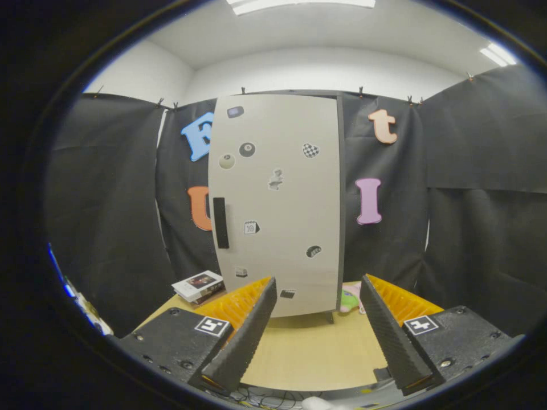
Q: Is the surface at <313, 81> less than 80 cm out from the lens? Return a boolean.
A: false
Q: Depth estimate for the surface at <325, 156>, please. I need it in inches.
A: 20.0
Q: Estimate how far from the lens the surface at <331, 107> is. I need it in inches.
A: 19.3
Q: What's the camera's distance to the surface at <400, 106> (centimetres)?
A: 88.1
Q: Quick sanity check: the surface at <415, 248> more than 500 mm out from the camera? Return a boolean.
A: true
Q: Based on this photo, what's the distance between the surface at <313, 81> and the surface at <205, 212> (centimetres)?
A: 124.2
